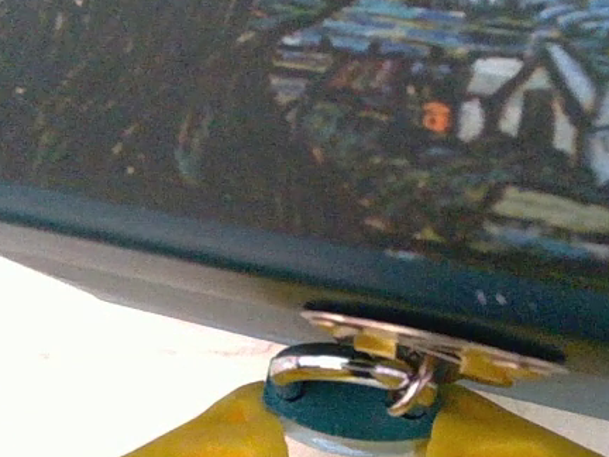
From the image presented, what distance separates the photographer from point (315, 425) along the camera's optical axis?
77 millimetres

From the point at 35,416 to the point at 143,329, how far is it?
0.113 ft

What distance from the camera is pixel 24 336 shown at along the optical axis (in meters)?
0.150

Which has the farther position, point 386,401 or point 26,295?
point 26,295

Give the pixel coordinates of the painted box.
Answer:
(467, 83)

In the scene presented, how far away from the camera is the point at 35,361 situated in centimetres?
14.8

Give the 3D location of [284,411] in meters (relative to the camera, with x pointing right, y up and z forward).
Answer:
(-0.003, -0.026, 0.079)

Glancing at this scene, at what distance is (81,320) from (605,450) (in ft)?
0.416

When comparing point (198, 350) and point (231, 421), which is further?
point (198, 350)

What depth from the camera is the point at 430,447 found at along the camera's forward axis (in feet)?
0.230

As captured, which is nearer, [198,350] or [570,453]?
[570,453]

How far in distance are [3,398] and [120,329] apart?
0.035 meters

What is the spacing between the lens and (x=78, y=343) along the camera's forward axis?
0.146 m

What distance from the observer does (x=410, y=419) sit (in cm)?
7.6

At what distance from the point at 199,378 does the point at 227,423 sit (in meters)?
0.059

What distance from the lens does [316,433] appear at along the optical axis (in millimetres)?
76

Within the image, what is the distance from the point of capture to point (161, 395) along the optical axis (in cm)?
13.7

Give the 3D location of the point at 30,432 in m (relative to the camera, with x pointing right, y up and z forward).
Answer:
(-0.068, -0.051, 0.144)
